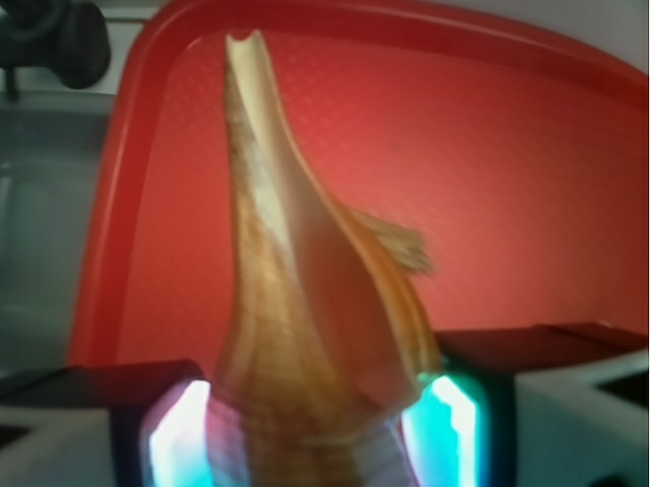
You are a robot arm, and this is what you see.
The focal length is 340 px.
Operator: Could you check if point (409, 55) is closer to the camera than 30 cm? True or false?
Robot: true
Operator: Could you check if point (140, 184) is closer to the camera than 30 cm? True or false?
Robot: true
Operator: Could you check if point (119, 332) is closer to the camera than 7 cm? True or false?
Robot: false
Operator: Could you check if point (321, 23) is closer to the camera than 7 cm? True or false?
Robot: false
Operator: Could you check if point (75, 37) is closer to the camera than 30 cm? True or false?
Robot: true
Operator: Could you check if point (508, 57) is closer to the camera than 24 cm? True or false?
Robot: true
